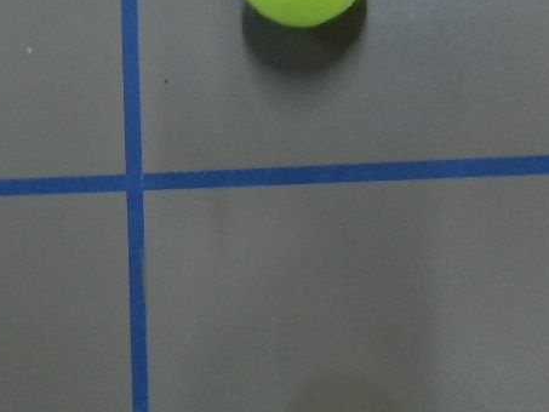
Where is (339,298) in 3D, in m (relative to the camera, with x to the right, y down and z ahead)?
(0.036, 0.051, 0.304)

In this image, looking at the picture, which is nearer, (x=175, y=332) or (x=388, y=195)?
(x=388, y=195)

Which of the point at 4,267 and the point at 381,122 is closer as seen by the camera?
the point at 381,122

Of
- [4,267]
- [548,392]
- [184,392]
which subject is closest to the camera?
[548,392]

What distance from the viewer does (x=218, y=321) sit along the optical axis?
1.038 feet

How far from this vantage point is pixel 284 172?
31.0 cm

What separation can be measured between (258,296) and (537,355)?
0.496ft

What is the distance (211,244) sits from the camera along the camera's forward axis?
318 millimetres

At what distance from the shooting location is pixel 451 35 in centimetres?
29.6

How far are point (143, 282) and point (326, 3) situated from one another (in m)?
0.183

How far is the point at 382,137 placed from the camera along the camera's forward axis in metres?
0.302

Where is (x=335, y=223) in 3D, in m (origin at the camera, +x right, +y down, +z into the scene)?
(0.033, 0.010, 0.306)

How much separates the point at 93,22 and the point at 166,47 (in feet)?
0.159

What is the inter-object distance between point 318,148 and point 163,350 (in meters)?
0.146

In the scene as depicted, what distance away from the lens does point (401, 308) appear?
298 mm

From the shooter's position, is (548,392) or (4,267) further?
(4,267)

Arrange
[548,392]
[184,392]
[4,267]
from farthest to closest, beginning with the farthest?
1. [4,267]
2. [184,392]
3. [548,392]

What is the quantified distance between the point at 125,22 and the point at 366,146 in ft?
0.519

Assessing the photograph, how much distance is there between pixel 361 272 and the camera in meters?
0.302

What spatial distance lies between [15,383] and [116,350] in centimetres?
6.9

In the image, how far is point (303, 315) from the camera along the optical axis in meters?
0.308

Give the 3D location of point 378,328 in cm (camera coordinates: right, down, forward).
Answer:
(5.7, 6.7, 30.0)

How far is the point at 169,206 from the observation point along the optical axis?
32.3 centimetres
